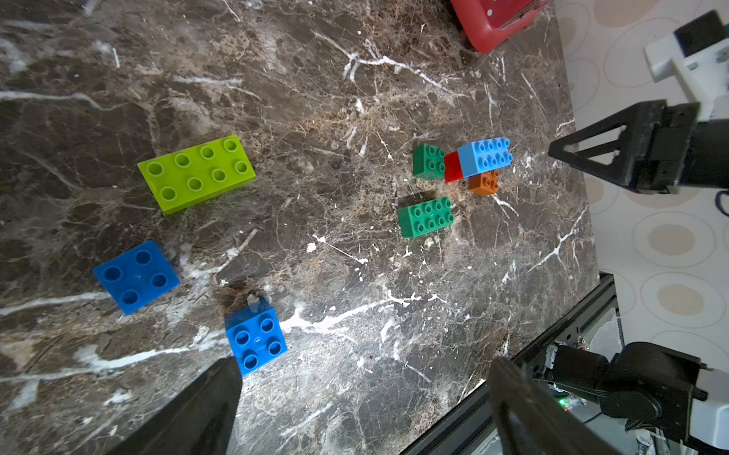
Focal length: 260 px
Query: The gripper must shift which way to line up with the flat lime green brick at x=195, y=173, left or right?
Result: left
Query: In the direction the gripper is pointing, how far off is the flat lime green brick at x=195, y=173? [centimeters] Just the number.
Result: 11.0
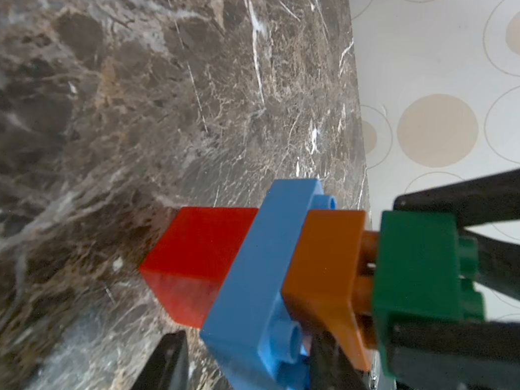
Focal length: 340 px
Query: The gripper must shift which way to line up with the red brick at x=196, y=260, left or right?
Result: left
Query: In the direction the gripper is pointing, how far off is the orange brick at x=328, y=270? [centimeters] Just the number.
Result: 0.8
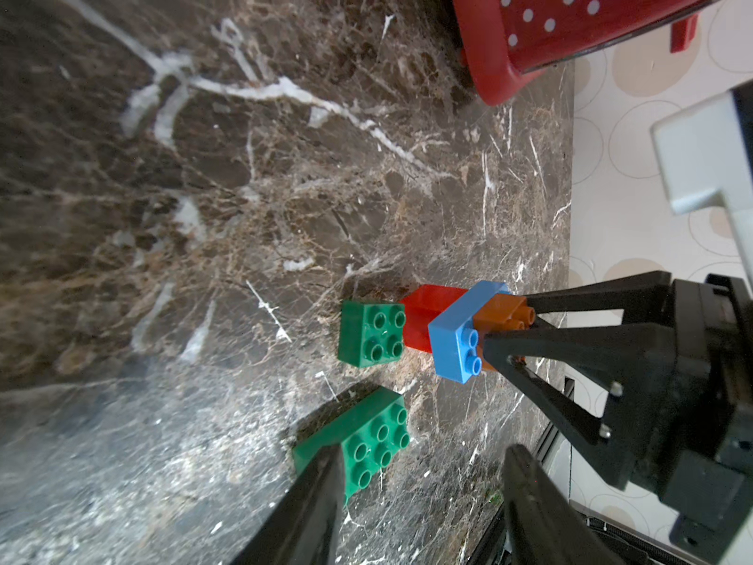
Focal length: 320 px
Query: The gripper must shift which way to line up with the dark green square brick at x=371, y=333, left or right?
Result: left
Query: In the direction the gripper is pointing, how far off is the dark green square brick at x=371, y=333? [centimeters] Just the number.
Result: 7.8
